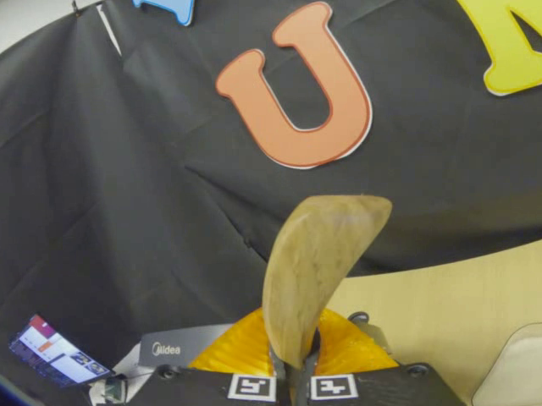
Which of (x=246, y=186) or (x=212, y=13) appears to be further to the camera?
(x=246, y=186)

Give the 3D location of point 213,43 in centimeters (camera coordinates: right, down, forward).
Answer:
(-13.5, -40.7, 52.7)

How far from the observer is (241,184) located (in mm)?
750

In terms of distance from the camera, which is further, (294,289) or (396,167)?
(396,167)

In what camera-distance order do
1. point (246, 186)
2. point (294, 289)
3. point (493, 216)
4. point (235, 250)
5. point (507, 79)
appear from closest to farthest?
1. point (294, 289)
2. point (507, 79)
3. point (493, 216)
4. point (246, 186)
5. point (235, 250)

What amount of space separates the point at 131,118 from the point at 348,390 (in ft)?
3.107

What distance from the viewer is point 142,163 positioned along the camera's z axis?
803mm

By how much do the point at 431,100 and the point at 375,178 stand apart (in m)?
0.212

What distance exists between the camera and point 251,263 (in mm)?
893

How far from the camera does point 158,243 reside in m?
0.830

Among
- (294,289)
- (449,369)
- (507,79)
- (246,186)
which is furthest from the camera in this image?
(246,186)

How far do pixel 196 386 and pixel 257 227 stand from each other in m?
0.803

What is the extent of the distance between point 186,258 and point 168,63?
66.6 centimetres

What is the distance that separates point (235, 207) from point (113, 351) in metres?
0.840

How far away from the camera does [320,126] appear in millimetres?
518

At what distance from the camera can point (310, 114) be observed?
515mm

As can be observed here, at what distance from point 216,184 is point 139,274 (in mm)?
421

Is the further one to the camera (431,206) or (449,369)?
(431,206)

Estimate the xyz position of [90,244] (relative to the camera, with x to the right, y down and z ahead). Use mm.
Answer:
(-609, 159, 784)

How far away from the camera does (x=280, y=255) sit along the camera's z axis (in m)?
0.086

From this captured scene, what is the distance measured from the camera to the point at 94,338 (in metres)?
0.808

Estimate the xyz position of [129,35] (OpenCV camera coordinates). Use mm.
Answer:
(-472, -616, 667)

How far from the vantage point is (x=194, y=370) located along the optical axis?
7.1cm
